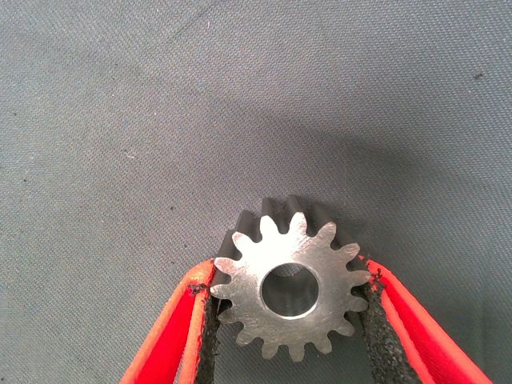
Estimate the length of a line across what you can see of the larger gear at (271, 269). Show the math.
True span ≈ 3.9 cm
Edges: (232, 233), (340, 333)
Span in pixels = √((340 - 232)² + (333 - 233)²) = 147 px
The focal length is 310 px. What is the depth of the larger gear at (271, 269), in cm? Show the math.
Depth = focal length × true span / span in pixels = 310 × 3.9 / 147 = 8.2 cm
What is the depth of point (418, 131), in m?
0.096
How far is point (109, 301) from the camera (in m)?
0.108
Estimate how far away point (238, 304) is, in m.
0.078
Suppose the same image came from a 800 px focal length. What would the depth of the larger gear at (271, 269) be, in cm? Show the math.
Depth = focal length × true span / span in pixels = 800 × 3.9 / 147 = 21.2 cm
